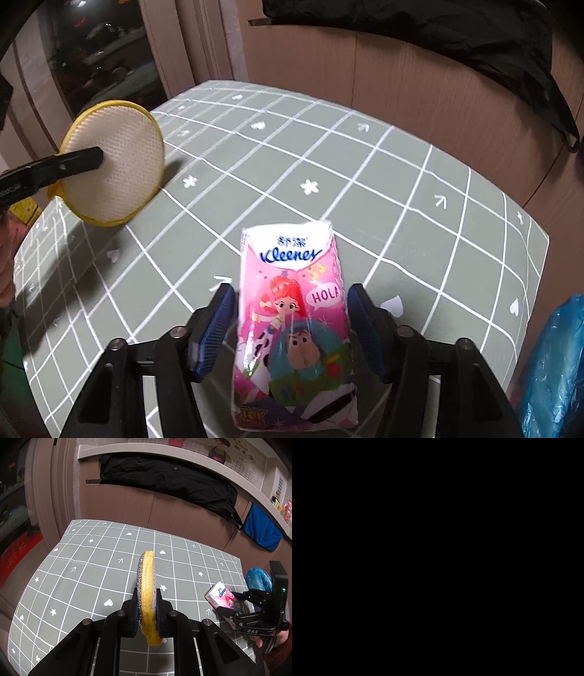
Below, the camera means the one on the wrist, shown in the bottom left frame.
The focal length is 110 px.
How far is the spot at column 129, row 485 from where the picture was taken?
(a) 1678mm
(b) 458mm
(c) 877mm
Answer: b
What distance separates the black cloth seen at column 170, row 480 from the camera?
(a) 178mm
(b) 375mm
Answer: b
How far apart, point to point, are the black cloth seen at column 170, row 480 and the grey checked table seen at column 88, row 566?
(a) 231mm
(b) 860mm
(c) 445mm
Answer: c
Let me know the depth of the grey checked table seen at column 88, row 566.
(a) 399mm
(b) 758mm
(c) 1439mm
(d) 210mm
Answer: d
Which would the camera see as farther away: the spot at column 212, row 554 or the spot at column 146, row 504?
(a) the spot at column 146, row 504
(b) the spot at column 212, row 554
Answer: a
